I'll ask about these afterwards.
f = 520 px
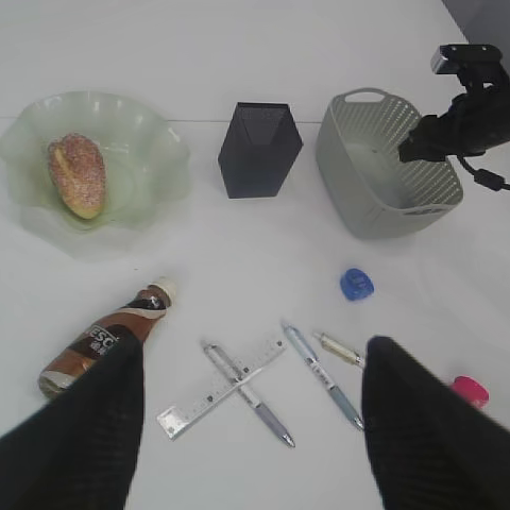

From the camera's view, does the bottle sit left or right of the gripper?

left

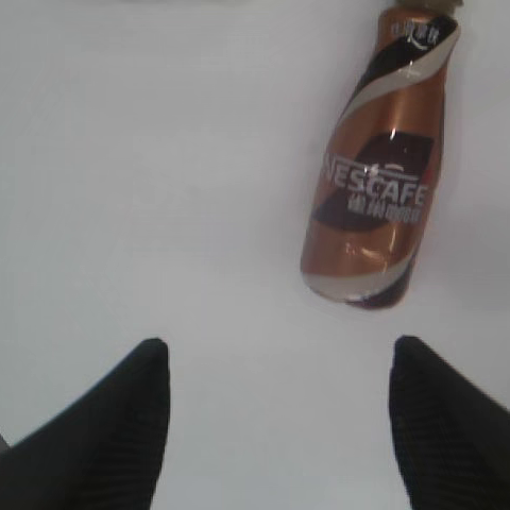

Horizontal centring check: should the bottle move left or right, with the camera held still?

left

